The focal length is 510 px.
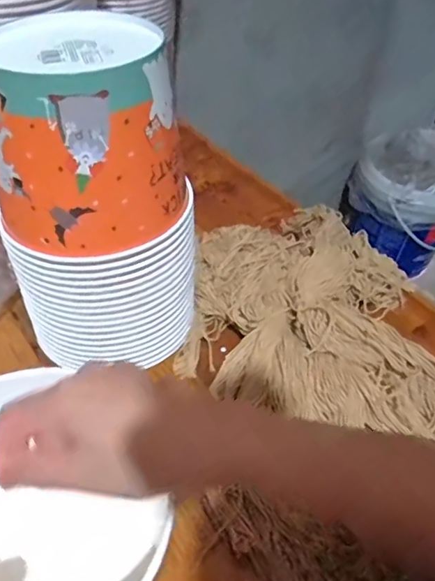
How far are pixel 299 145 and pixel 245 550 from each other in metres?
1.545

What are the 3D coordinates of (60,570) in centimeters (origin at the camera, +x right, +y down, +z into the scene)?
(-10.9, 19.4, 35.8)

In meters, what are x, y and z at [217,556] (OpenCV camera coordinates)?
(0.000, 0.191, 0.373)

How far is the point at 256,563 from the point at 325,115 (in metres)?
1.484

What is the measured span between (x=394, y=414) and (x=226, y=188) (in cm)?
41.8

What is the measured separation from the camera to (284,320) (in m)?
0.474

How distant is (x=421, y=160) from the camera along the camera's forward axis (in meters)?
1.388

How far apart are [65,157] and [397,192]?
1.149 meters

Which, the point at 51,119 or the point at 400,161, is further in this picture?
the point at 400,161

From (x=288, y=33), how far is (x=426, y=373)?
54.67 inches

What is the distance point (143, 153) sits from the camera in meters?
0.358

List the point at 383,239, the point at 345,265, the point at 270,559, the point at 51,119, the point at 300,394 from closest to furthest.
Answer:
the point at 51,119 → the point at 270,559 → the point at 300,394 → the point at 345,265 → the point at 383,239

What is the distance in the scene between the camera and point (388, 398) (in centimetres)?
42.3

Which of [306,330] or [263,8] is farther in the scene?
[263,8]

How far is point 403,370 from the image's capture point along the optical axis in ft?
1.439

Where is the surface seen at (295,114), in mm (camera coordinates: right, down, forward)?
(259, -587, 1680)

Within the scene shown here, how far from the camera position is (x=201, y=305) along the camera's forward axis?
52.9 centimetres

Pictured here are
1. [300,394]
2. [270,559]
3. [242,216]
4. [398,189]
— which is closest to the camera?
[270,559]

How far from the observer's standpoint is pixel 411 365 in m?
0.444

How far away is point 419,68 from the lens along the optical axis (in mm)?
1532

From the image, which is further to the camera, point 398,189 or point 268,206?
point 398,189

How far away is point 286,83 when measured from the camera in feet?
5.366

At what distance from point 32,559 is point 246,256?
333 mm
